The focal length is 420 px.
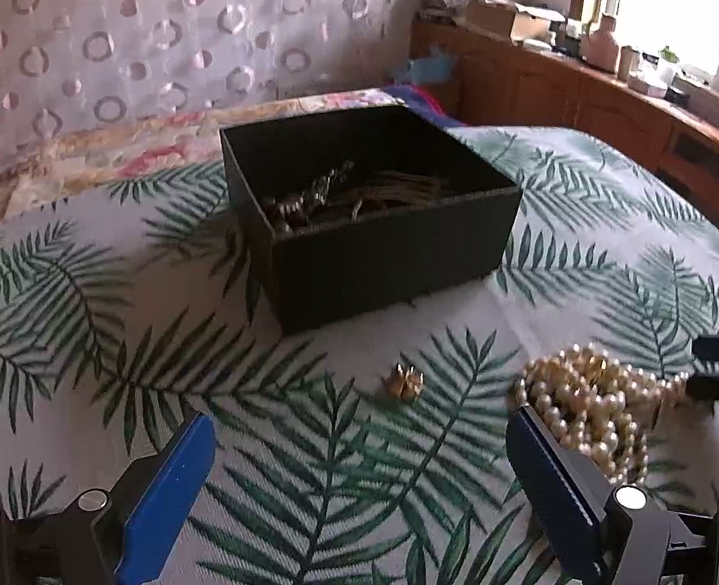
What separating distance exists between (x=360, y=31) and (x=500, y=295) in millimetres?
2078

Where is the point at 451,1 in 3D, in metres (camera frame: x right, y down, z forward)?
(0.456, -1.452, 1.666)

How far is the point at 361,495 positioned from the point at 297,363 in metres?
0.065

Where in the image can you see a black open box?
[370,221]

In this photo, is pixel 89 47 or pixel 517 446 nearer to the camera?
pixel 517 446

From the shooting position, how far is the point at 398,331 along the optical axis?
19.4cm

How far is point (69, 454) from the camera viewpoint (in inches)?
5.25

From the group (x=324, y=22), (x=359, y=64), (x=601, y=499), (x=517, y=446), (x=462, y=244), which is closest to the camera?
(x=601, y=499)

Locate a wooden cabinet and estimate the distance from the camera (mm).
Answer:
(633, 113), 1046 mm

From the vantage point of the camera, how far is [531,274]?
0.754 ft

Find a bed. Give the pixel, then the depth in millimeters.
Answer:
[107, 147], 1018 millimeters

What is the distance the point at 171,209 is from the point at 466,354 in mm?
214

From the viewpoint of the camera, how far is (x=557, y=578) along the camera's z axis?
11.0 centimetres

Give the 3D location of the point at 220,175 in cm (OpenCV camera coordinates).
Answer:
(-10.6, -8.9, 29.8)

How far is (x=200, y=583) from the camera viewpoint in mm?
107

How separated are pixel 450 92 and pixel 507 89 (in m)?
0.308

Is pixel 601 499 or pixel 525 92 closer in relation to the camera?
pixel 601 499

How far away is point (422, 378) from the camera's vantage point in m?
0.170

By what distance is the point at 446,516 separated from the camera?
0.131m

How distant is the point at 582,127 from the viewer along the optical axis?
125.6 centimetres
